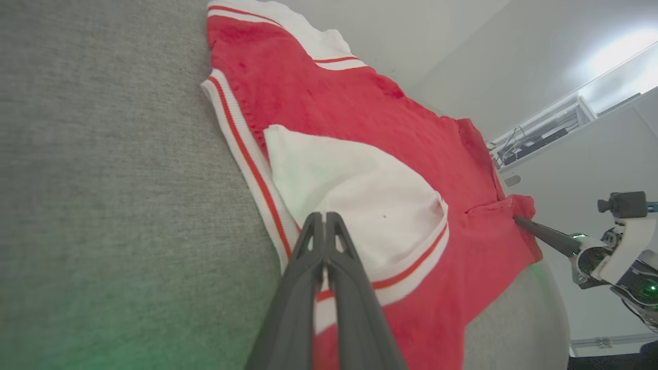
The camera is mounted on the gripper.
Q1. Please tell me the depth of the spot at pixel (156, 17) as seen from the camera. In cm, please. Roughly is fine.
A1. roughly 17 centimeters

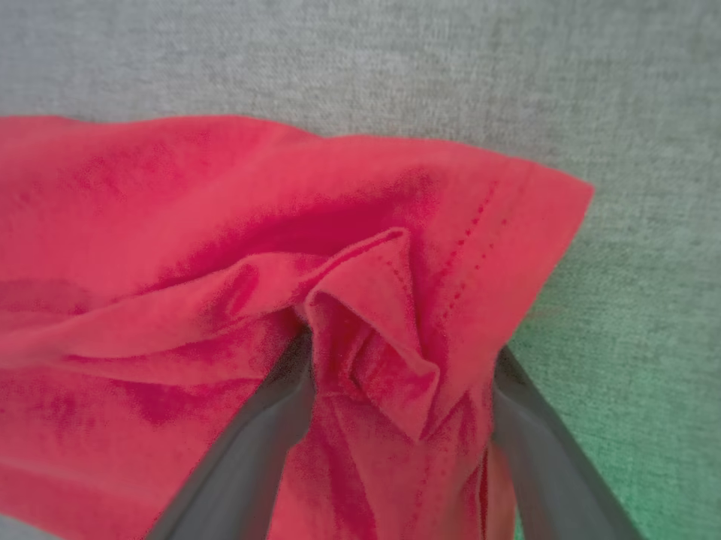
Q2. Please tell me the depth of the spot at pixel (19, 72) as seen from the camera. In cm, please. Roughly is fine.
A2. roughly 13 centimeters

